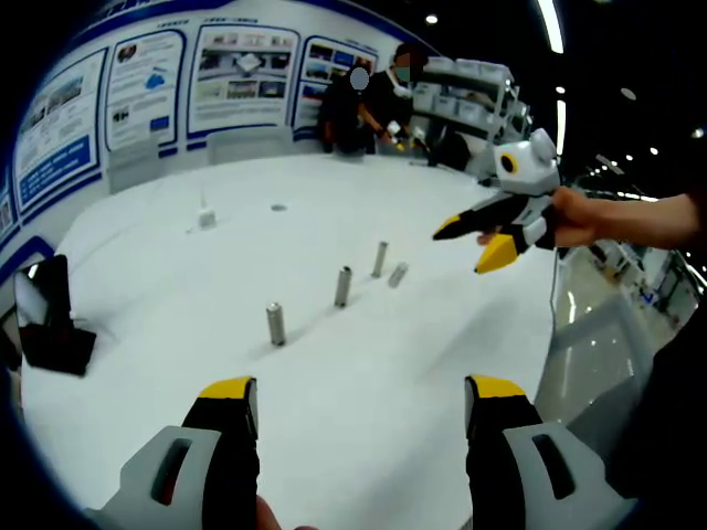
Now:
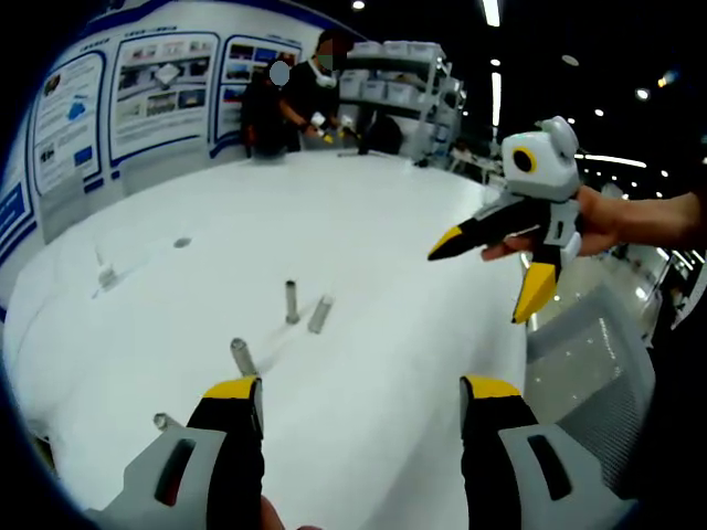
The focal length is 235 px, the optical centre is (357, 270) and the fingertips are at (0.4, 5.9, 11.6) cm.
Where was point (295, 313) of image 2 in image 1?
[381, 268]
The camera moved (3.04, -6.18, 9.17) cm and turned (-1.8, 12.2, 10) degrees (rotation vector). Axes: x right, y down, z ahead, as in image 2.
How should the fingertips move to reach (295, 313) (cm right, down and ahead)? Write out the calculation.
Same point in image 1: (381, 268)
Lens distortion: small
With the camera's turn undone = (381, 268) rotated by (1.8, -12.2, -10) degrees = (330, 261)
Disparity in y = 261 - 313 = -52 px
Pixels from centre = 261 - 270 = -9 px
Depth = (focal length * move down - pixels from centre * move ahead) / disparity = (235 * (-6.18) - (-9) * 9.17) / (-52) = (-1452.3 - (-82.53)) / (-52) = -1369.77 / (-52) = 26.3 cm
Right of the camera: about -7.2 cm
Down from the camera: about 4.9 cm
From the fingertips = (right, down, depth) - fingertips = (-7.2, 4.9, 26.3) - (0.4, 5.9, 11.6) = (-7.6, -1.0, 14.7) cm
Between the fingers? no
